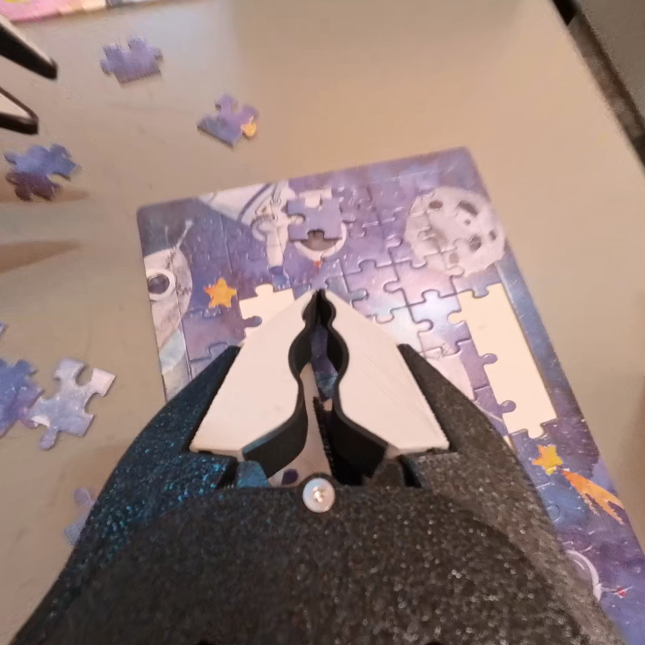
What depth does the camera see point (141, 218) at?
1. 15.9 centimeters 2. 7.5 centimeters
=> 1
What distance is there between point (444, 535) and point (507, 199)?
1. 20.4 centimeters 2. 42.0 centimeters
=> 1
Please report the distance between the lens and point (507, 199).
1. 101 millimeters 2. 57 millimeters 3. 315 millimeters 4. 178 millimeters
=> 4
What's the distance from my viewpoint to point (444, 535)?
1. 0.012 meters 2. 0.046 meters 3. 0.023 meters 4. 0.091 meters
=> 2
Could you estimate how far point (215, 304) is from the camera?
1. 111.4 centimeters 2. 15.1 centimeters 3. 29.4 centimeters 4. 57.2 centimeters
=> 2
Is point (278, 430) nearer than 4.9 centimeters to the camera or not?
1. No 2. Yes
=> 1
